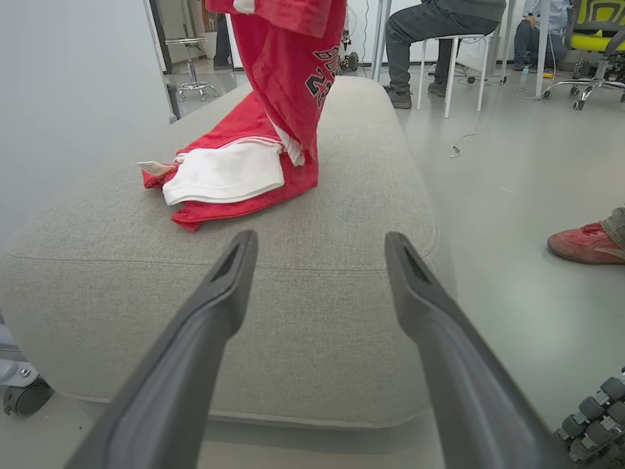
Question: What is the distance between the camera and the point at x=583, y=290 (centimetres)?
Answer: 70.7

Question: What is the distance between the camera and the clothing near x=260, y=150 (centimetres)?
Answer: 34.4

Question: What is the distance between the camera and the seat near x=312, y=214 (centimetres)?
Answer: 34.7

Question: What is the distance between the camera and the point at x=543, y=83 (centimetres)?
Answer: 237.8

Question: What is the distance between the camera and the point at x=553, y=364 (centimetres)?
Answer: 56.5

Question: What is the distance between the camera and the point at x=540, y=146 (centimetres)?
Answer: 142.4

